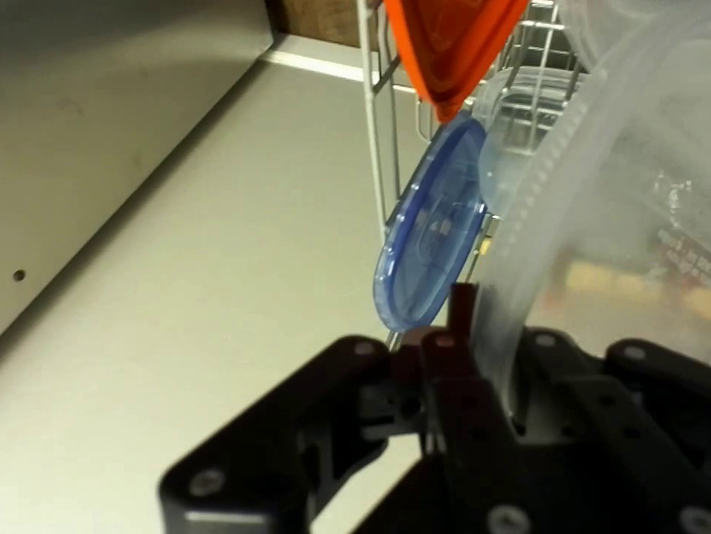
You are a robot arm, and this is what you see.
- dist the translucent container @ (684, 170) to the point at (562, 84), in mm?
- That's roughly 171mm.
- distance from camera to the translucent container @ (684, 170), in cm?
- It's about 20.1cm away.
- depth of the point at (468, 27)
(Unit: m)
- I'd say 0.341m.
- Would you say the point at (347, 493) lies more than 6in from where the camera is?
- No
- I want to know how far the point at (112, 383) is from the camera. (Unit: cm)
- It's 69.9cm away.
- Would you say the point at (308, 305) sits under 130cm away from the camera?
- Yes
